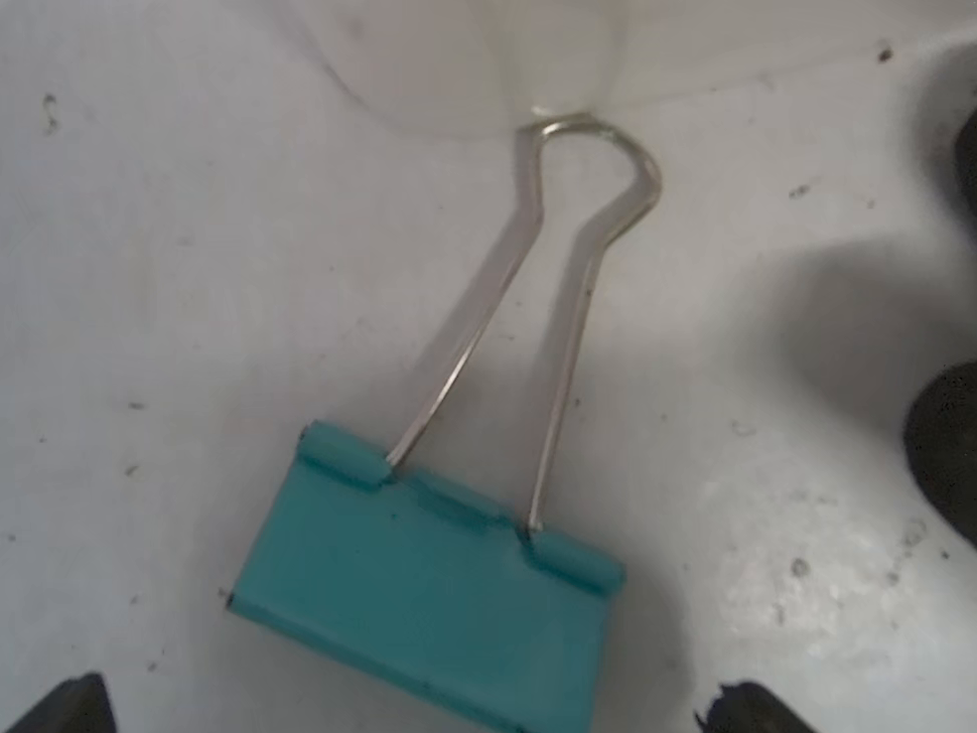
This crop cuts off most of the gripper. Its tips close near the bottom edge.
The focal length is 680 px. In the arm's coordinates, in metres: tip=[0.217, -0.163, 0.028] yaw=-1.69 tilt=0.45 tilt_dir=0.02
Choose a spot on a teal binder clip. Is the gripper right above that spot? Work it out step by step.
Teal binder clip: pixel (430, 586)
Going straight down, the gripper lands at: (426, 670)
Offset right in the image ≈ 0.002 m
Offset up in the image ≈ 0.017 m
Image right, in the arm's axes = (cos(yaw), sin(yaw)) = (cos(-1.69), sin(-1.69)) = (-0.119, -0.993)
Image up, in the arm's axes = (-sin(yaw), cos(yaw)) = (0.993, -0.119)
Move = offset right * image right + offset up * image up = 0.002 * (-0.119, -0.993) + 0.017 * (0.993, -0.119) = (0.017, -0.004) m
Goal = tip + move = (0.217, -0.163) + (0.017, -0.004) = (0.234, -0.167) m
Length of the move = sqrt(0.017^2 + (-0.004)^2) = 0.017 m
Lined up (within 0.02 m)? 0.017 < 0.02, so yes
